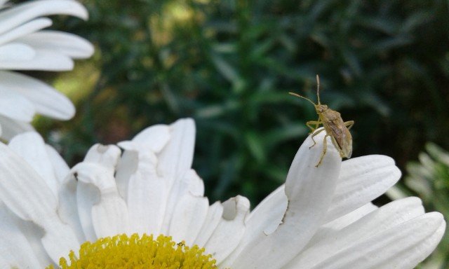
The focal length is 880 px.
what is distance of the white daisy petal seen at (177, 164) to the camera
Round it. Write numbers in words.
Twelve centimetres
